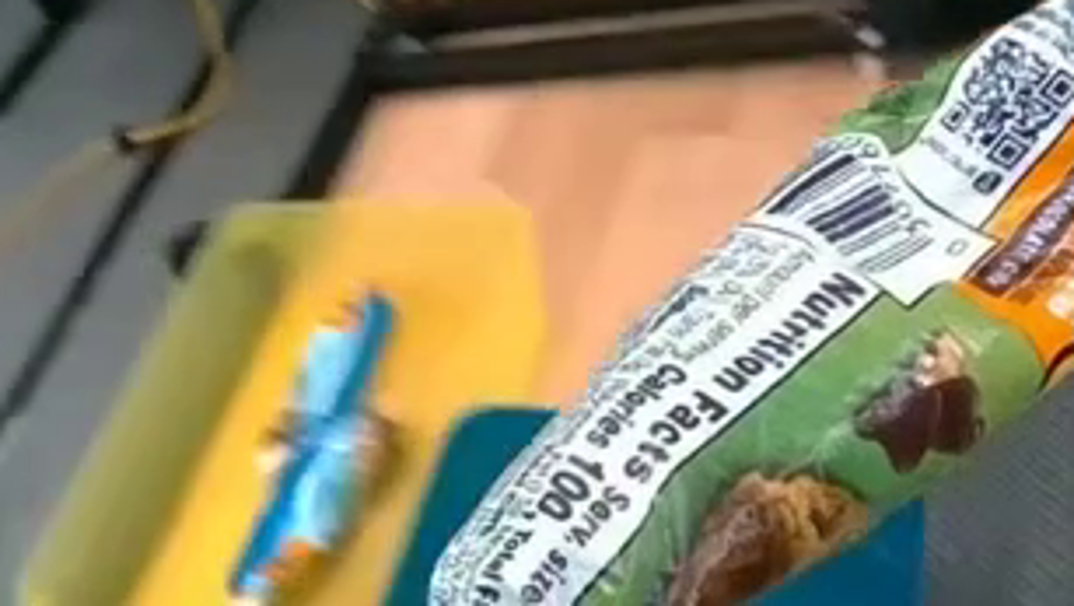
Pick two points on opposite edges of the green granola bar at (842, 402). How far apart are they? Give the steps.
Actual size ≈ 2.8 cm
Edges: (695, 271), (930, 481)
Apparent size = √((930 - 695)² + (481 - 271)²) = 315 px
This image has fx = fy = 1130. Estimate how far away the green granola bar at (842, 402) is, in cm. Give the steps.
Distance from the camera = focal length × actual size / apparent size = 1130 × 2.8 / 315 = 10.0 cm
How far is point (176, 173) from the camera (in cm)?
247.0
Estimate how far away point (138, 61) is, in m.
2.856
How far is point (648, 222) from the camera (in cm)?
60.1
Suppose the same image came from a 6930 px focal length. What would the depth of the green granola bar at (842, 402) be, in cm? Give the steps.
Distance from the camera = focal length × actual size / apparent size = 6930 × 2.8 / 315 = 61.6 cm
